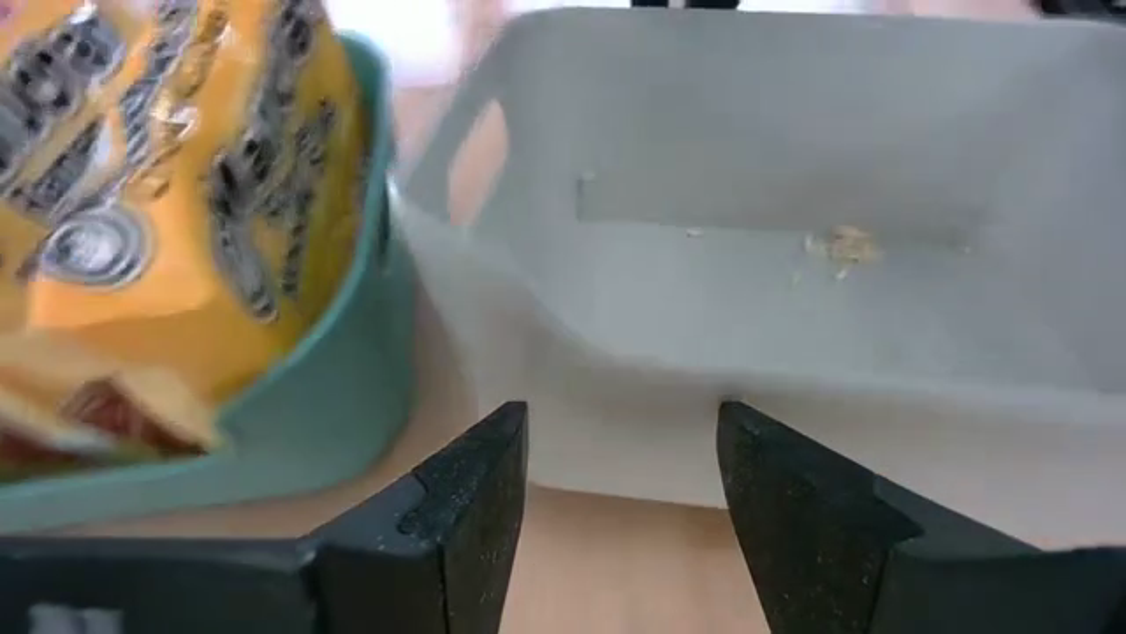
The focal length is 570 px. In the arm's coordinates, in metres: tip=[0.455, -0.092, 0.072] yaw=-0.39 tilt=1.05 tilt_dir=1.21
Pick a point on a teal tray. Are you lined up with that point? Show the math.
Teal tray: at (335, 397)
Where the gripper would land if lowered vertically: (614, 552)
Error right in the picture ≈ -0.069 m
Error up in the picture ≈ 0.020 m
Picture right, in the arm's axes = (cos(yaw), sin(yaw)) = (cos(-0.39), sin(-0.39)) = (0.925, -0.380)
Picture up, in the arm's axes = (-sin(yaw), cos(yaw)) = (0.380, 0.925)
Move = error right × picture right + error up × picture up = -0.069 × (0.925, -0.380) + 0.020 × (0.380, 0.925) = (-0.056, 0.045) m
Goal = tip + move = (0.455, -0.092) + (-0.056, 0.045) = (0.399, -0.047) m
Distance to move = √((-0.056)² + 0.045²) = 0.072 m
Lined up (within 0.02 m)? 0.072 ≥ 0.02, so no
